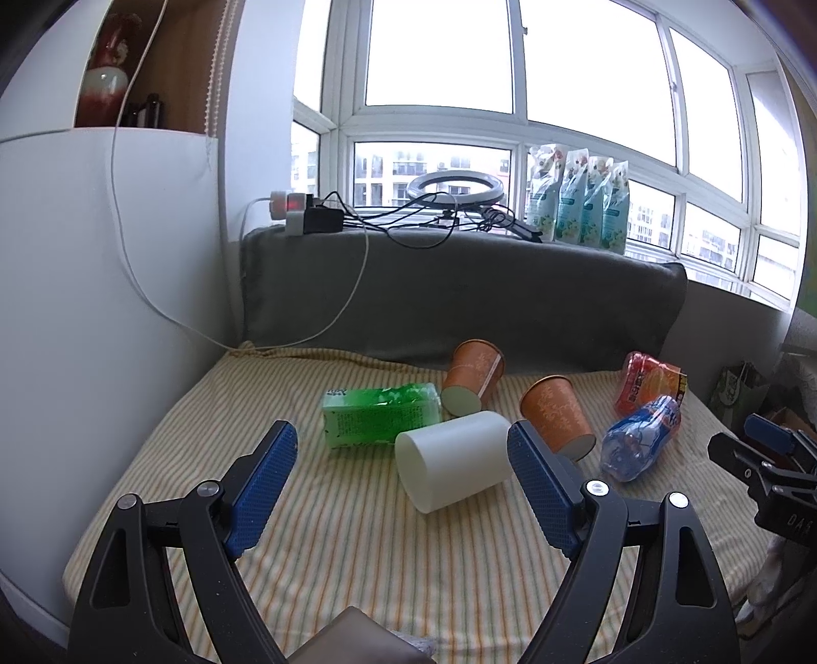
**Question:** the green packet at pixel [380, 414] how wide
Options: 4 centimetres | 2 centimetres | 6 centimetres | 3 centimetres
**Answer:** 6 centimetres

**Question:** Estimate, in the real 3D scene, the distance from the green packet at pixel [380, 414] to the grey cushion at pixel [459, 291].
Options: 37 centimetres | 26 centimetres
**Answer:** 26 centimetres

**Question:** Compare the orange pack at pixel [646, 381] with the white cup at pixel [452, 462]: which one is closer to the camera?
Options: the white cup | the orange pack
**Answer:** the white cup

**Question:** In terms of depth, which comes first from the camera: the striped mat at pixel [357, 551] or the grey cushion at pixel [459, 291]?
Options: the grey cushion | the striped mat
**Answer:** the striped mat

